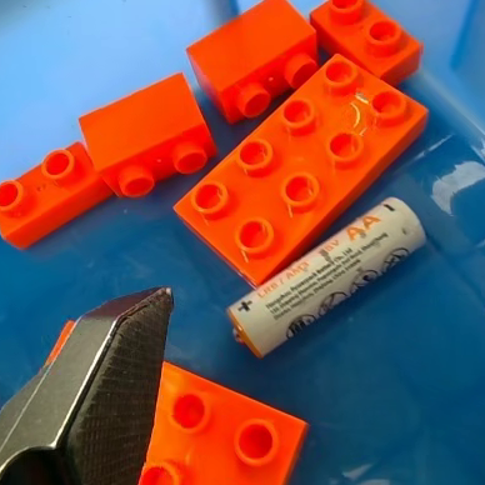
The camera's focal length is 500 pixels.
Based on the photo, the length of the orange brick is estimated at 0.062 m.
The distance from the AA battery to the orange brick is 0.032 m.
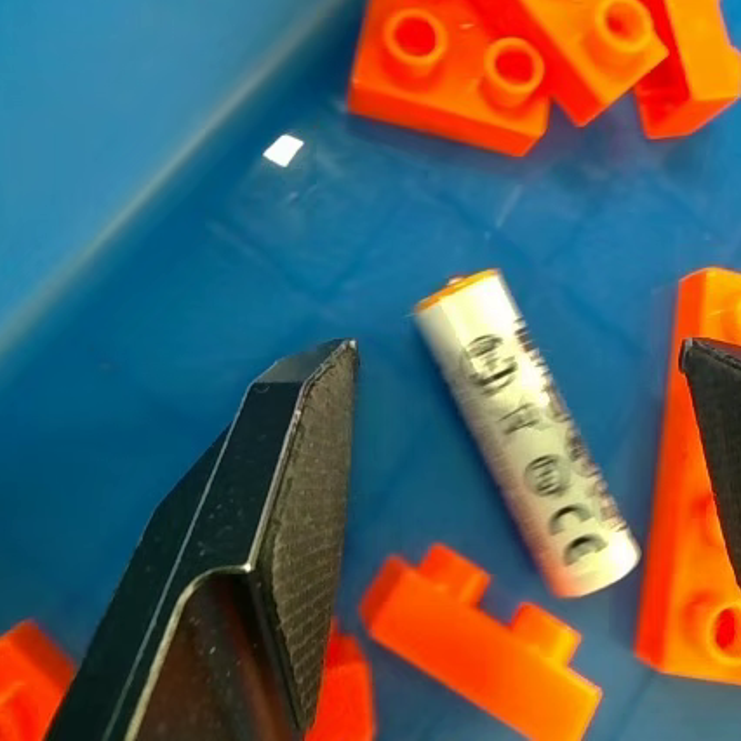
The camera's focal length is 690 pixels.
Based on the photo, the length of the battery is estimated at 0.051 m.
